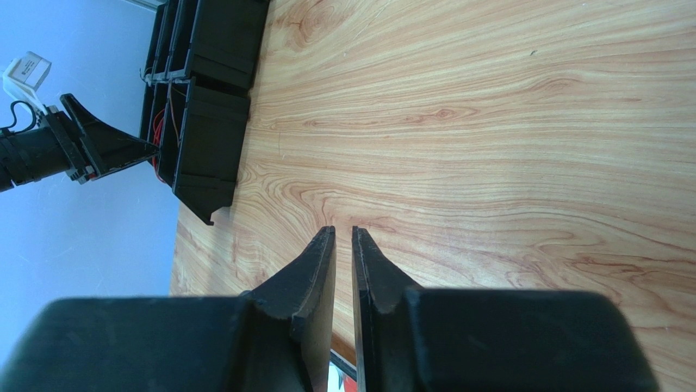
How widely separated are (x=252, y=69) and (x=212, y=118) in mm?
80

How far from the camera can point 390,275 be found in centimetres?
8.9

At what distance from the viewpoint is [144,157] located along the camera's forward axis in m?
0.471

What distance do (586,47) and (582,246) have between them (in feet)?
0.288

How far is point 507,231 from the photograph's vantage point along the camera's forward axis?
0.175 meters

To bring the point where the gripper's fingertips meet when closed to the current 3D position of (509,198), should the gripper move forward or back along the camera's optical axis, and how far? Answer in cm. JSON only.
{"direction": "forward", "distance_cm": 2.6}

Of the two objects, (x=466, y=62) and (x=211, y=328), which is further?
(x=466, y=62)

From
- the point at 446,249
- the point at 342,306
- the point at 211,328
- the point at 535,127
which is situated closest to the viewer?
the point at 211,328

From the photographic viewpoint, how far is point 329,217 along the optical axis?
29.7cm

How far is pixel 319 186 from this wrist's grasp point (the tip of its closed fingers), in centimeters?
16.6

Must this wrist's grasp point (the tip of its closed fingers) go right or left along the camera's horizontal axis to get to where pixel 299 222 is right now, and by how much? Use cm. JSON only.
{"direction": "left", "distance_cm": 4.1}

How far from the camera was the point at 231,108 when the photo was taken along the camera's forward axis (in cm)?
43.4

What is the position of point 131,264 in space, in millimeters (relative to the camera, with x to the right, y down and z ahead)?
(-436, 144, 716)

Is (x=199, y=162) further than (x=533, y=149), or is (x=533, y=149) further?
(x=199, y=162)

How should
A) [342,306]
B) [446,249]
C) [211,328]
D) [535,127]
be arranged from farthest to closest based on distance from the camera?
[342,306] → [446,249] → [535,127] → [211,328]

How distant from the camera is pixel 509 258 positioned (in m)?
0.173

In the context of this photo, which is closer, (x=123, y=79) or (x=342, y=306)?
(x=342, y=306)

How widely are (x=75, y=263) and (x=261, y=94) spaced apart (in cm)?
54.0

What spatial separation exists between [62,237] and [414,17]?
73.6cm

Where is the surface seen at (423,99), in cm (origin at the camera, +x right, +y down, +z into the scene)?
(5.2, -6.1, 22.6)

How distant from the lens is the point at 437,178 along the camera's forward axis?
0.694 feet

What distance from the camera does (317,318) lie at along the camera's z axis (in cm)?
7.4

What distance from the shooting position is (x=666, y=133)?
130mm

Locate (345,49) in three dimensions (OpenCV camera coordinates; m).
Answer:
(0.001, -0.125, 0.300)

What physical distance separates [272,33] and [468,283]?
371 mm

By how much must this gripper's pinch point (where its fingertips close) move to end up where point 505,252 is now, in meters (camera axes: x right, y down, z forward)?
(0.082, 0.012, 0.025)

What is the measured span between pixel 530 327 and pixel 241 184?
45.3 centimetres
